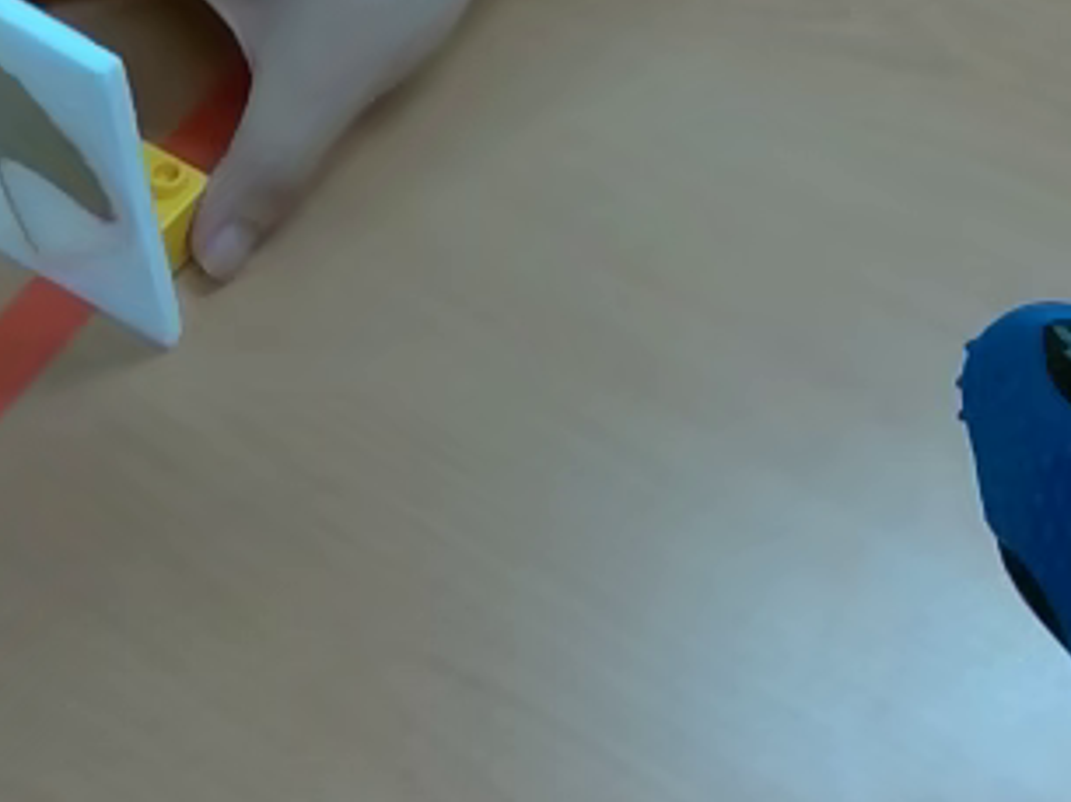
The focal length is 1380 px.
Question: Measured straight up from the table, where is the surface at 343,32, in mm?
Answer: Its height is 48 mm.

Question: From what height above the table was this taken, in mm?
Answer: The camera is at 301 mm.

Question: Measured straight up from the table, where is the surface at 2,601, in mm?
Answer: Its height is 0 mm.

